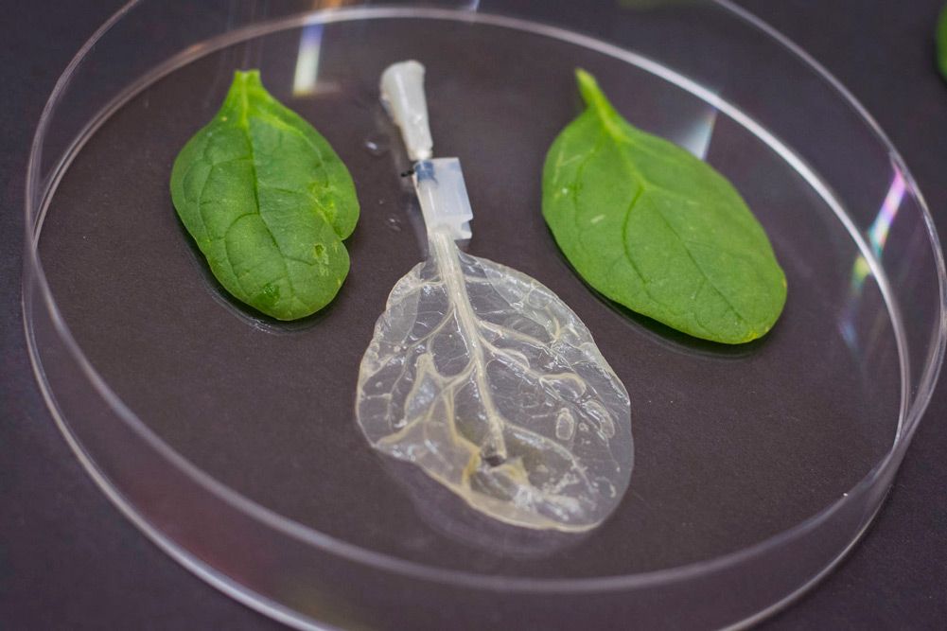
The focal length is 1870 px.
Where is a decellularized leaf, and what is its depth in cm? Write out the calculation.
Position in the image: (497, 393)
Edges: (394, 289), (610, 509)
Size in pixels = √((610 - 394)² + (509 - 289)²) = 308 px
Actual size ≈ 4.8 cm
Distance from the camera = focal length × actual size / size in pixels = 1870 × 4.8 / 308 = 29.1 cm
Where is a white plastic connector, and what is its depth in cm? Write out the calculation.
Position in the image: (408, 106)
Edges: (397, 62), (421, 159)
Size in pixels = √((421 - 397)² + (159 - 62)²) = 100 px
Actual size ≈ 1.8 cm
Distance from the camera = focal length × actual size / size in pixels = 1870 × 1.8 / 100 = 33.7 cm
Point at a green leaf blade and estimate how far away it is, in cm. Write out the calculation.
Position in the image: (658, 227)
Edges: (558, 136), (768, 330)
Size in pixels = √((768 - 558)² + (330 - 136)²) = 286 px
Actual size ≈ 4.8 cm
Distance from the camera = focal length × actual size / size in pixels = 1870 × 4.8 / 286 = 31.4 cm
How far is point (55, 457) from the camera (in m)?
0.281
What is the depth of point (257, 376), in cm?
29.2
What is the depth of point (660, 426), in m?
0.298
